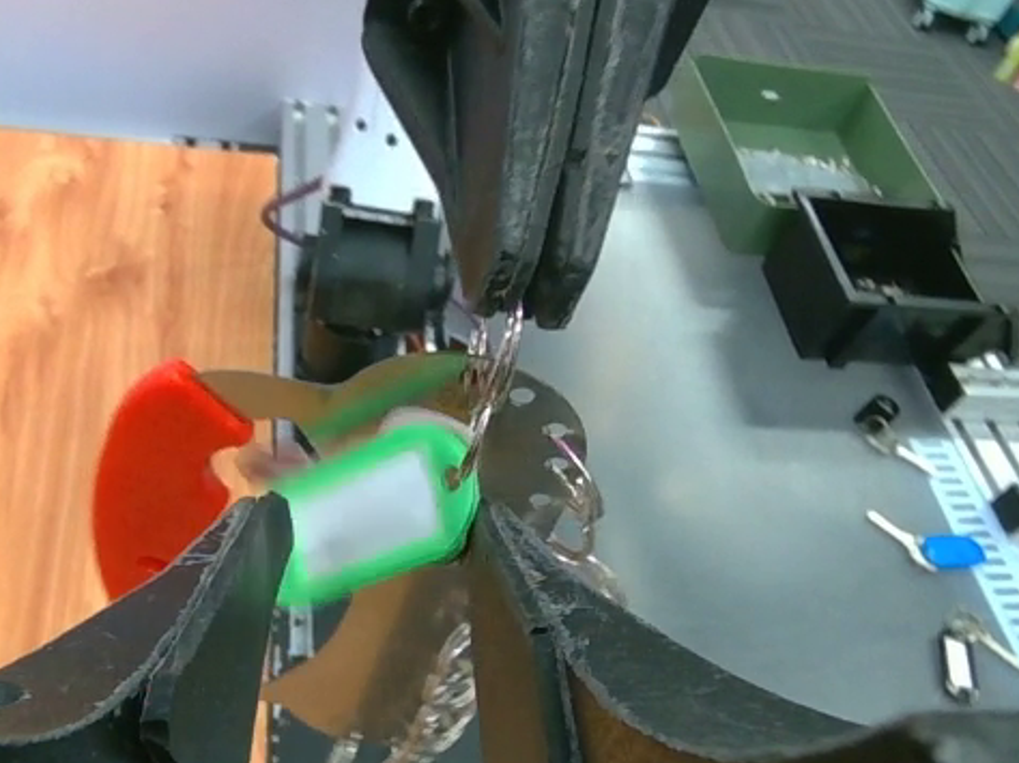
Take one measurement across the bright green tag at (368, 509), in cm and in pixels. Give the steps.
Physical size ~ 2.2 cm
Opposite edges: (347, 450), (393, 577)
Apparent size = sqrt((393 - 347)**2 + (577 - 450)**2) = 135 px
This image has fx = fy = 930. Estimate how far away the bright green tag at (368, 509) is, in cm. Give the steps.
Distance from the camera = focal length * physical size / apparent size = 930 * 2.2 / 135 = 15.2 cm
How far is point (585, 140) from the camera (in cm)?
11.6
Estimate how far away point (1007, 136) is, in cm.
281.9
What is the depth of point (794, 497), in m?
0.629
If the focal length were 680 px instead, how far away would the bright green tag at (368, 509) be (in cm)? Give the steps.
Distance from the camera = focal length * physical size / apparent size = 680 * 2.2 / 135 = 11.1 cm
